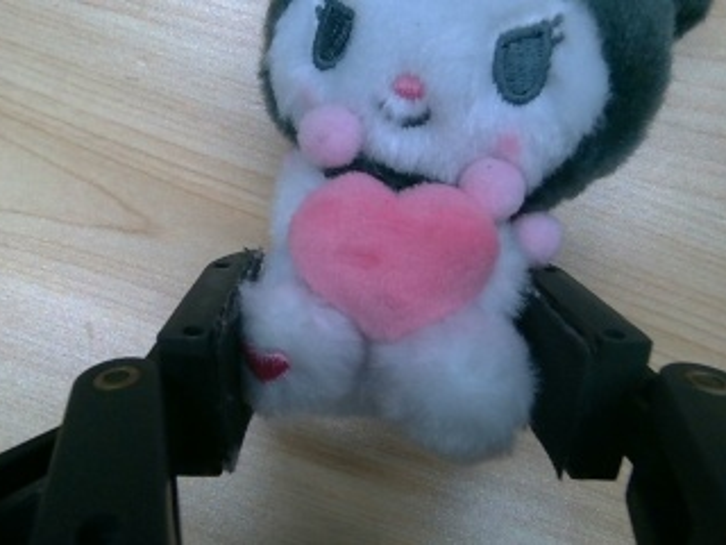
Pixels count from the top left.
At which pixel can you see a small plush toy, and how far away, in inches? (x=402, y=228), 2.7 inches
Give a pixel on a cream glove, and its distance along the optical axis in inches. I don't see a cream glove.
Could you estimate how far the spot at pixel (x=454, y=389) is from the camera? Maybe 2.7 inches.
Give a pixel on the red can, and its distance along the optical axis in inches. I don't see the red can anywhere in the frame.
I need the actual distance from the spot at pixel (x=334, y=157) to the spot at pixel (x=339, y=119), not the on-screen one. It comes to 0.2 inches.
